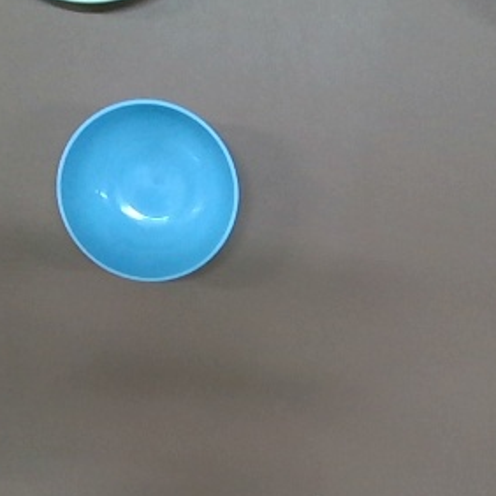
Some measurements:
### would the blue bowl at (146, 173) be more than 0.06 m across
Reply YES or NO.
YES

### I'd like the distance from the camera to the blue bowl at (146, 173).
approximately 0.544 m

